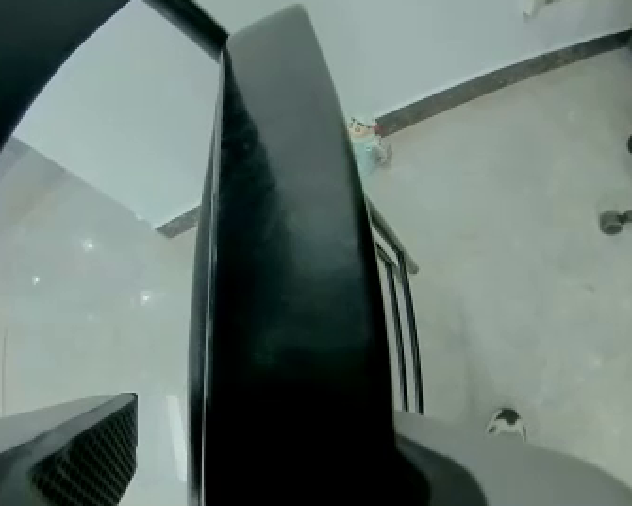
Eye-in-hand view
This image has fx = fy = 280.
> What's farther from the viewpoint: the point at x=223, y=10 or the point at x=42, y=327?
point at x=42, y=327
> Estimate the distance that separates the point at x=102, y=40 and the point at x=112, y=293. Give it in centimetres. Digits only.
99.0
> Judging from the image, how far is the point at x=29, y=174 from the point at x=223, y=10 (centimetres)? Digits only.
209.3
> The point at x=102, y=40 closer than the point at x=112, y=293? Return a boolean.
True
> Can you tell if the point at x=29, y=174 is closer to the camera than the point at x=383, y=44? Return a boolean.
False
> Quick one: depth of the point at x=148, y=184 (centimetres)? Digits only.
74.0
